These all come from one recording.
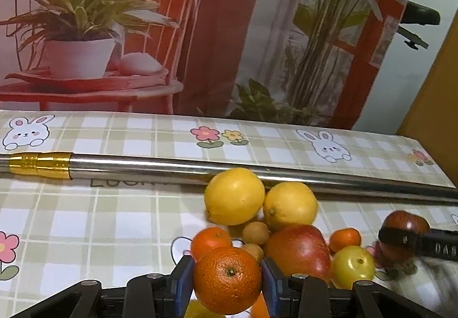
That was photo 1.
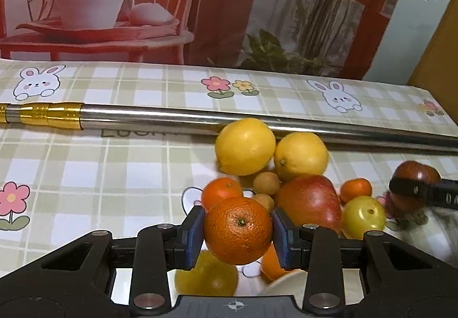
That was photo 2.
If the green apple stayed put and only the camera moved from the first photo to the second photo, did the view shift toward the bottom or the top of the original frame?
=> the bottom
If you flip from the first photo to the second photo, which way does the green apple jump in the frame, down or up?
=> up
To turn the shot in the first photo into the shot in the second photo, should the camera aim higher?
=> no
